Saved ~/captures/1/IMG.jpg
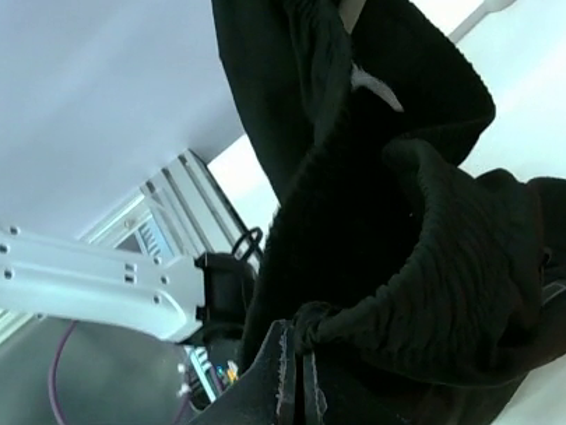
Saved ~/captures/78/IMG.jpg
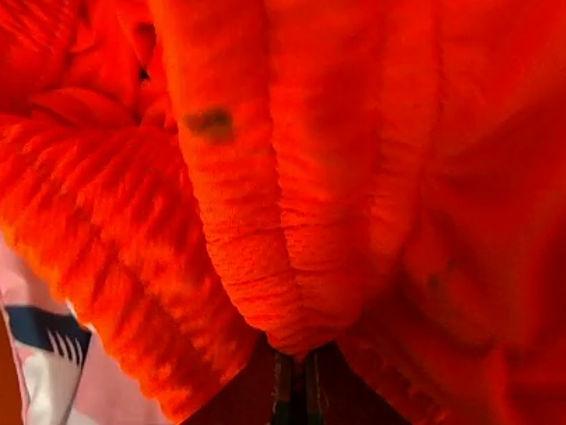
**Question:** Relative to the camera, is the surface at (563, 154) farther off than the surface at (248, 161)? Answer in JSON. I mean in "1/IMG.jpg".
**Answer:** {"estimate": false}

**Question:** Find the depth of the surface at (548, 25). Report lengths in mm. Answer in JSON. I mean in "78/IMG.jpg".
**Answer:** {"estimate_mm": 112}

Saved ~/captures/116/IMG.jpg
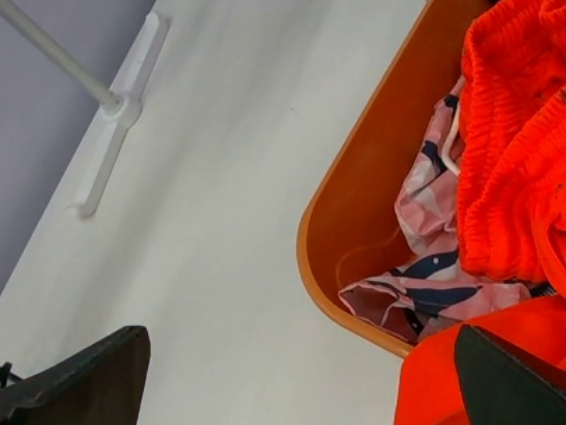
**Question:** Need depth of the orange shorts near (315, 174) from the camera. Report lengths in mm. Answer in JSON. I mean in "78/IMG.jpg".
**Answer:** {"estimate_mm": 104}

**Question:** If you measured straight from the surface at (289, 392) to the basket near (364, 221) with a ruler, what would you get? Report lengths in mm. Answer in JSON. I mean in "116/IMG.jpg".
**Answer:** {"estimate_mm": 198}

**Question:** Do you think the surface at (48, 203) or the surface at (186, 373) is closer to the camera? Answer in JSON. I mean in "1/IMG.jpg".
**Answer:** {"estimate": "surface at (186, 373)"}

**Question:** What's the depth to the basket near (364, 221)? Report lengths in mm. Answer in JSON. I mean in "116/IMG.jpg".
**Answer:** {"estimate_mm": 413}

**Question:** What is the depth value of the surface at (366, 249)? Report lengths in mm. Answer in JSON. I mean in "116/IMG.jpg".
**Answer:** {"estimate_mm": 418}

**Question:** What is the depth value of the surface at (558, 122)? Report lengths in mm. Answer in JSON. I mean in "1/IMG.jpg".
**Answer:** {"estimate_mm": 564}

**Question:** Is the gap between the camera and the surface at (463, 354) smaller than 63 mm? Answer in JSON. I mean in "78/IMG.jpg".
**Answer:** {"estimate": false}

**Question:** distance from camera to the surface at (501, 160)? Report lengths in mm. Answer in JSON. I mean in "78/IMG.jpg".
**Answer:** {"estimate_mm": 122}

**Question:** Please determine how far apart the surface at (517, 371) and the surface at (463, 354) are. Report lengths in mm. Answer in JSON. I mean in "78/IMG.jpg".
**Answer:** {"estimate_mm": 14}

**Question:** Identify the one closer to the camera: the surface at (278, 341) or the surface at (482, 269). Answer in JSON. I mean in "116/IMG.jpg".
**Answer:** {"estimate": "surface at (482, 269)"}

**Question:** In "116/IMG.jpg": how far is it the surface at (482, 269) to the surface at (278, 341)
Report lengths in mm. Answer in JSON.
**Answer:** {"estimate_mm": 252}

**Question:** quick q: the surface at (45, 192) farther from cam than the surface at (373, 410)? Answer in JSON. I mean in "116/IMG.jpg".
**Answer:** {"estimate": true}

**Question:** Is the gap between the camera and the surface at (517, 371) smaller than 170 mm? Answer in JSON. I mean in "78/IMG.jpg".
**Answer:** {"estimate": true}

